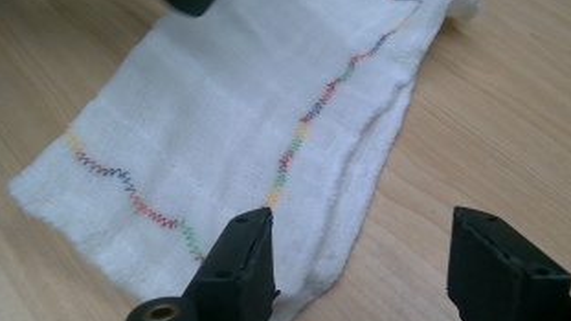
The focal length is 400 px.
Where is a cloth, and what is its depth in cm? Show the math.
Position in the image: (241, 121)
Edges: (129, 55), (376, 181)
Span in the image = sqrt((376 - 129)^2 + (181 - 55)^2) = 277 px
Real span ≈ 14.4 cm
Distance from the camera = focal length * real span / span in the image = 400 * 14.4 / 277 = 20.8 cm
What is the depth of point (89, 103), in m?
0.191
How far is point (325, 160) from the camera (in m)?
0.193
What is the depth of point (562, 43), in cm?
28.4
